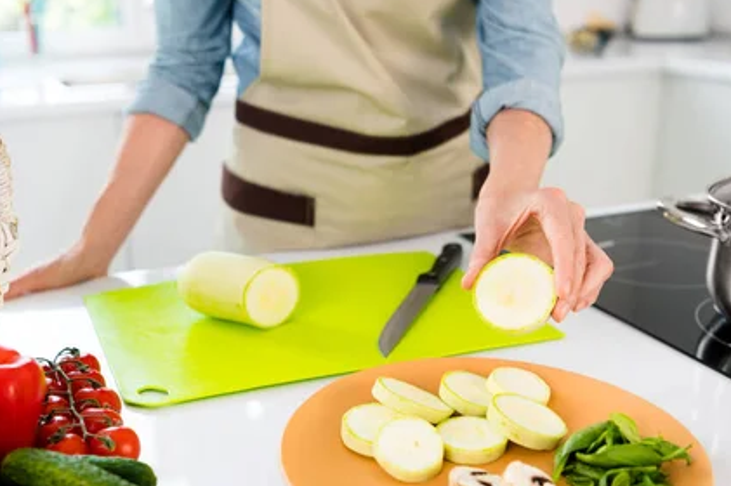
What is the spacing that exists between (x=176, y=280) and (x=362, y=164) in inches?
14.9

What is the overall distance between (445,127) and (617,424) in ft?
2.62

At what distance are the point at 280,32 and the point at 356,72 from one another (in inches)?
4.9

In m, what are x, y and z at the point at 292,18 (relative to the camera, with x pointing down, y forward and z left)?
(-0.32, 1.39, 0.10)

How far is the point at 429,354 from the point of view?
1.03 metres

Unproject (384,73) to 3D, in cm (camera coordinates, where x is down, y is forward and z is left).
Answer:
(-25, 143, -3)

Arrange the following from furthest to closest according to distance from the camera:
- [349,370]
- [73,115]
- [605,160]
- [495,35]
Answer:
[605,160] → [73,115] → [495,35] → [349,370]

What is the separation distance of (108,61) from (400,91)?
61.8 inches

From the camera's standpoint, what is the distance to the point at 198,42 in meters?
1.44

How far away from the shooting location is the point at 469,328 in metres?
1.08

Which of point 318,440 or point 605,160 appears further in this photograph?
point 605,160

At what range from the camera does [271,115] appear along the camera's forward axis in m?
1.47

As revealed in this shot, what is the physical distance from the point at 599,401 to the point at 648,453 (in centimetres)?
14

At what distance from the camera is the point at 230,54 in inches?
59.9

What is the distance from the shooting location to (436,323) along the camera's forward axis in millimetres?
1097

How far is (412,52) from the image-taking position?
1453 mm

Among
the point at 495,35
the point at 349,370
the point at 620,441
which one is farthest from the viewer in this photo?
the point at 495,35

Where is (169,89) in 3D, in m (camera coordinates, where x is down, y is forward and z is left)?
(-0.22, 1.39, 0.28)

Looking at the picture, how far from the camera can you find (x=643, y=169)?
9.64ft

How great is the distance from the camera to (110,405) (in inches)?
31.8

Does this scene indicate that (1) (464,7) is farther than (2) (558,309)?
Yes

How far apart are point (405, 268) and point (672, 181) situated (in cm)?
186
